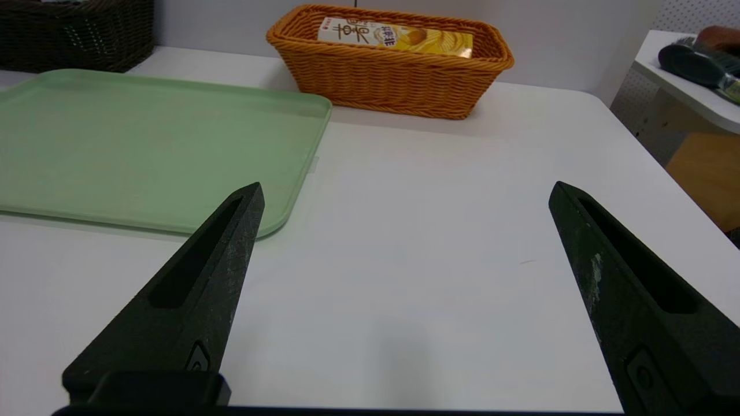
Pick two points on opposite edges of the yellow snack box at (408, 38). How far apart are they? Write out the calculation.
Actual size: about 20.6 cm
Edges: (320, 27), (472, 46)
Apparent size = sqrt((472 - 320)^2 + (46 - 27)^2) = 153 px
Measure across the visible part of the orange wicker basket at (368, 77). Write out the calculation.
Actual size: about 25.7 cm
Edges: (278, 50), (499, 73)
Apparent size = sqrt((499 - 278)^2 + (73 - 50)^2) = 222 px
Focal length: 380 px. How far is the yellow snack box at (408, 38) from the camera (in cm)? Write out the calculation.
Distance = focal length * actual size / apparent size = 380 * 20.6 / 153 = 51.2 cm
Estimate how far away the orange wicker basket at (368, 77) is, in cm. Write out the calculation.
Distance = focal length * actual size / apparent size = 380 * 25.7 / 222 = 44.0 cm
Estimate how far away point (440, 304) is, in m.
0.266
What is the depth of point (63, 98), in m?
0.450
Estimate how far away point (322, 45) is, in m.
0.419
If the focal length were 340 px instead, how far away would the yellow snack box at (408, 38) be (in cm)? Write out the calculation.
Distance = focal length * actual size / apparent size = 340 * 20.6 / 153 = 45.8 cm
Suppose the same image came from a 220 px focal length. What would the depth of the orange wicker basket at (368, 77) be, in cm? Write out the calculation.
Distance = focal length * actual size / apparent size = 220 * 25.7 / 222 = 25.5 cm
